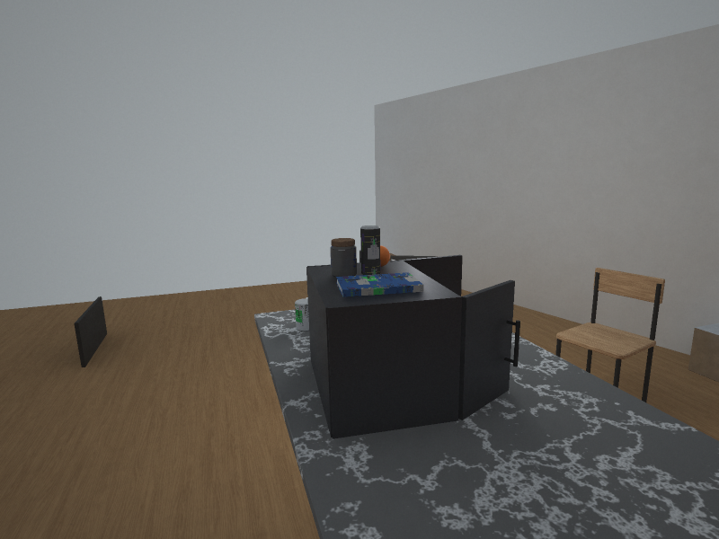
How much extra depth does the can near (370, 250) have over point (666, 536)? 46.8 cm
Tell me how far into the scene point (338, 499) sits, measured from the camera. 81.5 cm
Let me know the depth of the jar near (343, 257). 117.3 cm
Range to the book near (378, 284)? 105.3 cm
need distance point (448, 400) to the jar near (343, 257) 44.3 cm
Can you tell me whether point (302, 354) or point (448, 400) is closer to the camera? point (448, 400)
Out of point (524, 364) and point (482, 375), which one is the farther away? point (524, 364)
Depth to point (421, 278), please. 117.6 cm
